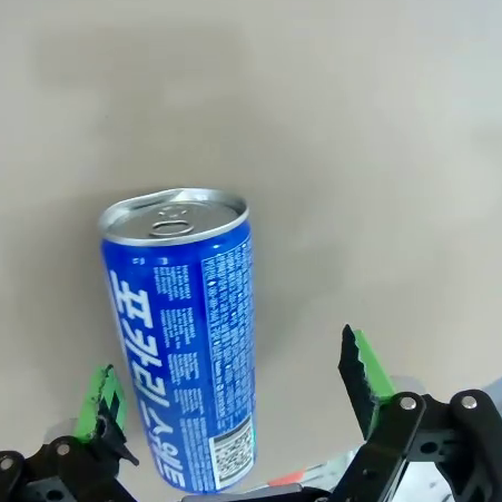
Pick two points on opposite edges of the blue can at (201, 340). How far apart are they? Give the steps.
Actual size ≈ 4.9 cm
Edges: (121, 345), (254, 337)
Apparent size = √((254 − 121)² + (345 − 337)²) = 133 px
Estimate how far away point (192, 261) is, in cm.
11.9
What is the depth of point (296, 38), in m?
0.15
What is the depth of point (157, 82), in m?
0.14
